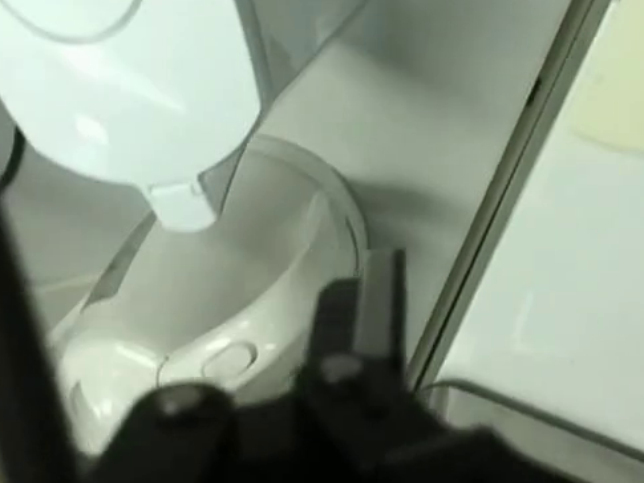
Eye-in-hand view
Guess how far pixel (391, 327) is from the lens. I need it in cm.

13.7cm

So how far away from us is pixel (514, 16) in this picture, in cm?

49.4cm

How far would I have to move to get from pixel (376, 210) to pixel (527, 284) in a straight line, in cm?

10.5cm

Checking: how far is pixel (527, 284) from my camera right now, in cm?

54.5cm

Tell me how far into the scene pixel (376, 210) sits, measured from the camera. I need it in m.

0.593m

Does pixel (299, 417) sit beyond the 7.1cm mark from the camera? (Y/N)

Y

